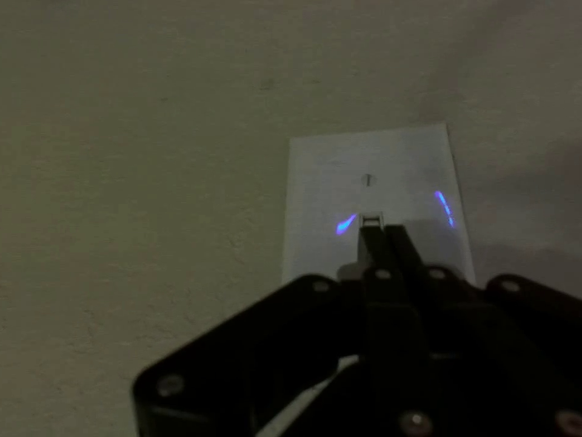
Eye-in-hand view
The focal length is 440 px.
How far back from the lens is the point at (454, 56)? No need to be exact. Answer in a sentence.
It's roughly 10 inches from the lens.

Pick the farther one: the point at (194, 204) or the point at (83, 389). Tell me briefly.
The point at (194, 204), by depth.

Relative to the camera, is the point at (239, 48) nearer than the point at (47, 392)?
No.

For this image, is the point at (439, 113) less than 4 inches away from the camera?
No.

depth from camera for the point at (145, 98)
No need to be exact. Answer in a sentence.
It's roughly 11 inches from the lens.

Say how far the point at (194, 204) is from the point at (454, 56). No need to be exact. Tell me briefly.
Somewhere around 6 inches.

How far are the point at (145, 98) and the point at (83, 389) from each other? No need to be exact. Answer in a sentence.
I'd say 7 inches.

